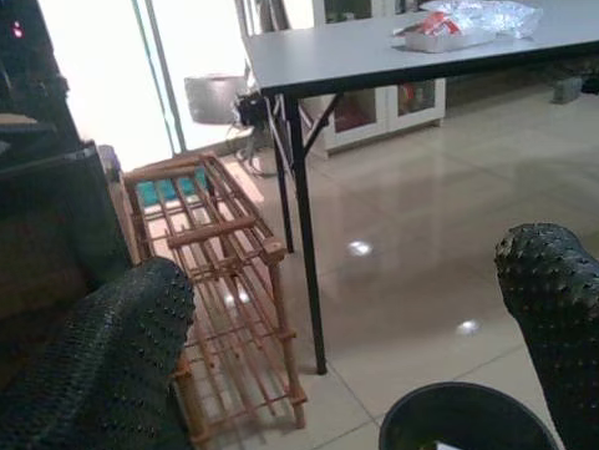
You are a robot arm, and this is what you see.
Comparing the spot at <115, 439> with the spot at <208, 277>, the object at greater depth is the spot at <208, 277>.
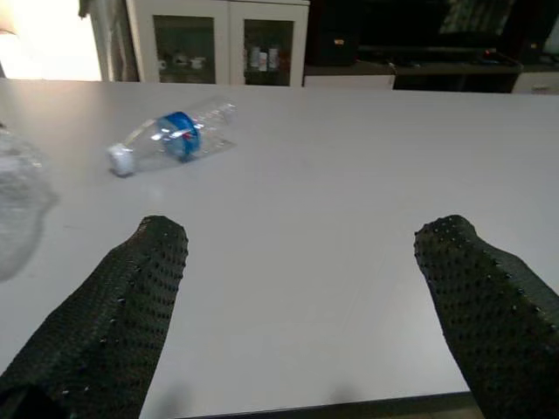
Comparing the spot at <187, 137> with the spot at <7, 189>, the object at greater depth is the spot at <187, 137>.
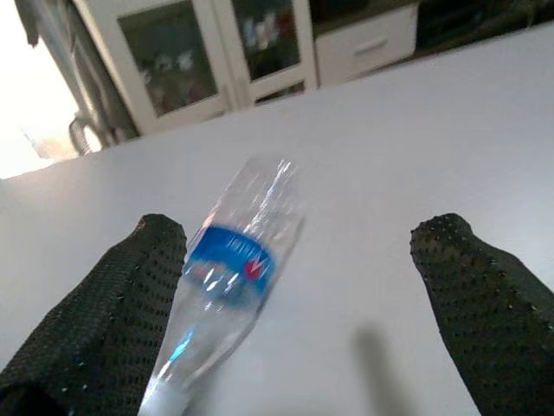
Comparing the spot at <99, 50> with the spot at <74, 328>, the object at greater depth is the spot at <99, 50>.
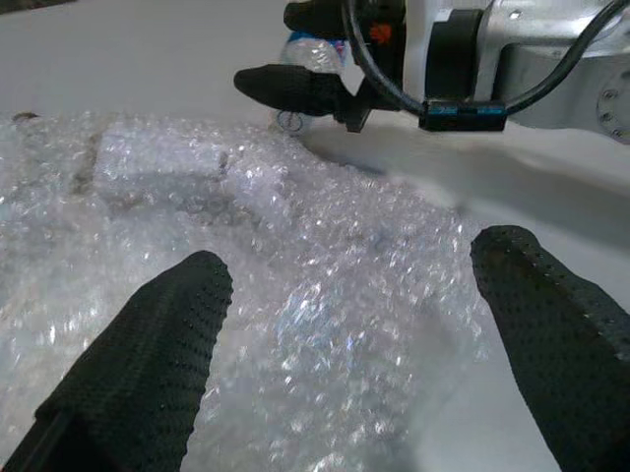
Comparing the spot at <394, 408> with the spot at <270, 248>, the object at greater depth is the spot at <270, 248>.
